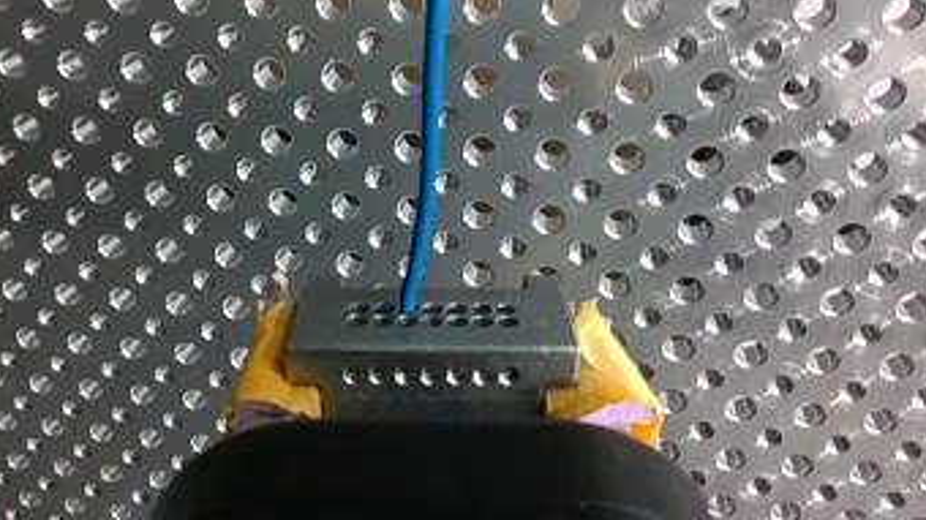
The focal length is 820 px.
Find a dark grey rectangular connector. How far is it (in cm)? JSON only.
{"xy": [461, 360], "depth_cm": 11.6}
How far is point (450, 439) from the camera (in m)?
0.083
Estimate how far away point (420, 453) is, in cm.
8.1
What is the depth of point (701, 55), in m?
0.209
